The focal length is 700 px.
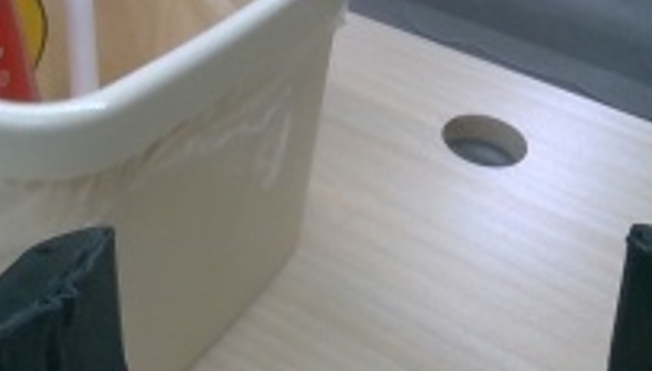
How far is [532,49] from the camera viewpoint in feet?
5.845

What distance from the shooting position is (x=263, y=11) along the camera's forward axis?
20.1 centimetres

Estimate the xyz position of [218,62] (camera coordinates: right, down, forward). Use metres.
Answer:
(-0.029, -0.033, 0.188)

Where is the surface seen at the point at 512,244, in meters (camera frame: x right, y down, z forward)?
(0.093, 0.030, 0.349)

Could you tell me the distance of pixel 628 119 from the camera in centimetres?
44.4

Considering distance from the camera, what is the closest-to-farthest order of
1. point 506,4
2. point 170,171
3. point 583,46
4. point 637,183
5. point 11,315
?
point 11,315, point 170,171, point 637,183, point 583,46, point 506,4

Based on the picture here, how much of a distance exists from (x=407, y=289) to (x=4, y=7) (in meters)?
0.201

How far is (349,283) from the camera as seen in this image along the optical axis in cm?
31.9

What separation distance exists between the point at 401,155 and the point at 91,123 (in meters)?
0.253

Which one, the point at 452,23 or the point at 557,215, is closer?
the point at 557,215

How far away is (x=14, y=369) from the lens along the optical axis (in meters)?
0.066

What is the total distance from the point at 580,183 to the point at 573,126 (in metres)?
0.054

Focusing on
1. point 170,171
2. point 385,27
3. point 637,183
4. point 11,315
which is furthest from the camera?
point 385,27

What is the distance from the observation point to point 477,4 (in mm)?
1933

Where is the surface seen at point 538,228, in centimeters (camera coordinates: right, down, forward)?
(10.9, 2.2, 35.9)

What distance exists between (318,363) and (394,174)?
0.426 ft

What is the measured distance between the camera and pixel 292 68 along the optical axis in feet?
0.753

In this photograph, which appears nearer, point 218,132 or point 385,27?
point 218,132

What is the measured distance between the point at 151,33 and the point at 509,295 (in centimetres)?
20.7

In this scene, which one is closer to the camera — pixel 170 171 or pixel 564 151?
pixel 170 171

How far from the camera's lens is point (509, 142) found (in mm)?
424

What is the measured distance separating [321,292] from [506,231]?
10.5 centimetres

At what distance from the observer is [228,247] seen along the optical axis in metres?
0.252
